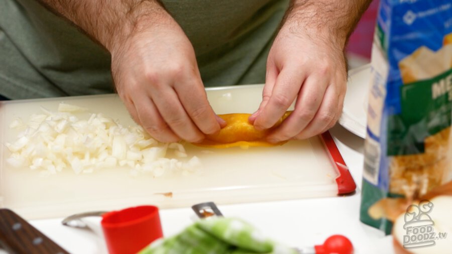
How far off is the folded yellow tortilla located at [240, 133] from whoever took this picture? Reply in plain English.
Answer:
In camera coordinates, the folded yellow tortilla located at [240, 133] has a depth of 85.6 centimetres.
The point at [46, 196] vs the white plate located at [356, 101], which is nearer the lens? Reply in plain English.
Answer:
The point at [46, 196] and the white plate located at [356, 101] differ in depth, and the closer of them is the point at [46, 196].
What's the z-distance of the point at [17, 20] from the camera? Reply in plain English.
Answer:
The camera's distance to the point at [17, 20] comes out to 104.0 centimetres.
